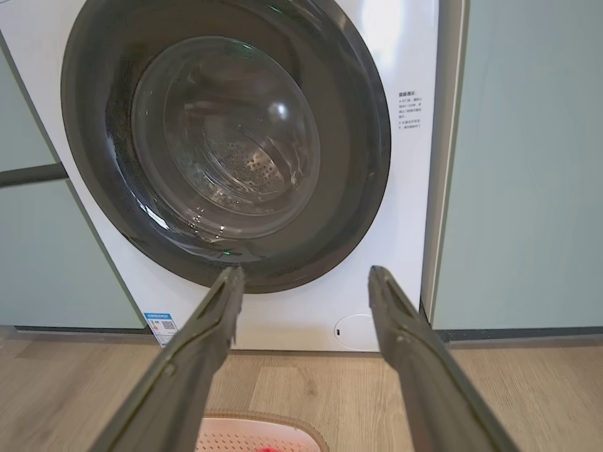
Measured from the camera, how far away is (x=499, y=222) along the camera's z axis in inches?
20.27

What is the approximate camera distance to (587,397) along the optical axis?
22.13 inches

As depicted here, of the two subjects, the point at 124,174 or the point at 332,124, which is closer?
the point at 332,124

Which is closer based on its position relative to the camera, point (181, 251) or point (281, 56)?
point (281, 56)

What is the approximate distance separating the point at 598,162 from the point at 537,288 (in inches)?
9.69

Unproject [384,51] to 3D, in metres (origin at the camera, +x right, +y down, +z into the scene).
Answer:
(0.108, -0.228, 0.399)

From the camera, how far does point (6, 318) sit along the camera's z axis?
32.59 inches

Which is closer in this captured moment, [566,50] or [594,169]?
[566,50]

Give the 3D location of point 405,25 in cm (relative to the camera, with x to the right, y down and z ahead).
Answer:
(13.1, -25.4, 38.4)

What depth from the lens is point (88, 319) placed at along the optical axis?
2.545 ft

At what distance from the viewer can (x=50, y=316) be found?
791 mm

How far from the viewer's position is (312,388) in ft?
2.15

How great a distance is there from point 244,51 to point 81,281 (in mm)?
631

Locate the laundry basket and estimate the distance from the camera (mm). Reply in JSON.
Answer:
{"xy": [254, 434], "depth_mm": 473}

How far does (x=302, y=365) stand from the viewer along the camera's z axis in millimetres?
708

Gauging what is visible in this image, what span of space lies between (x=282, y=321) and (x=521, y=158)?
0.53 m

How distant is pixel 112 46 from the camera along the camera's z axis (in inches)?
16.06

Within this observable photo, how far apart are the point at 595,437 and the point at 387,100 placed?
0.67 m
